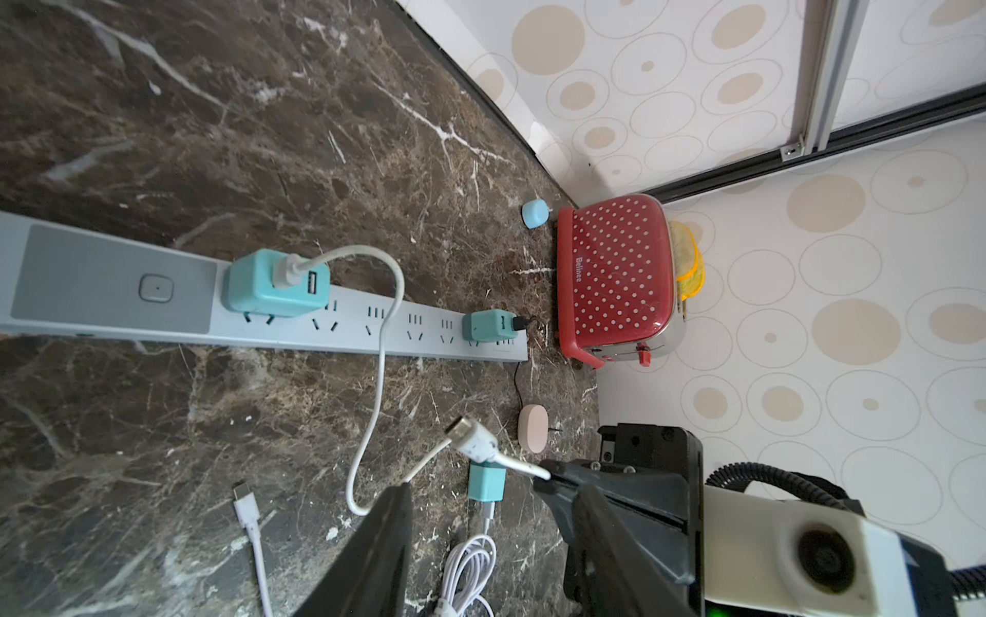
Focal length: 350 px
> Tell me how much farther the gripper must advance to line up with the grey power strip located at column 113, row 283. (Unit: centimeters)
approx. 8.7 cm
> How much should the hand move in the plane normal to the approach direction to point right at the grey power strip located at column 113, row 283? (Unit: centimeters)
left: 17.7 cm, up: 2.5 cm
